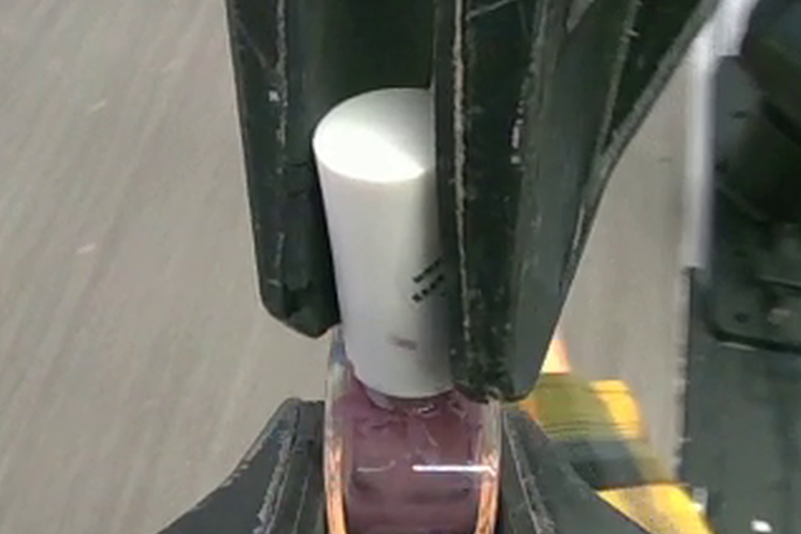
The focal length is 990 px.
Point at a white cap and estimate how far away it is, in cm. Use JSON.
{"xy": [374, 137], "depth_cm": 9.0}
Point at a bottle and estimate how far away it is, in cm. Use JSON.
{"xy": [409, 444], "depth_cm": 10.8}
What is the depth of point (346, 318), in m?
0.103
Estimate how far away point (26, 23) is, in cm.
55.3
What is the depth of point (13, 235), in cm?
47.1
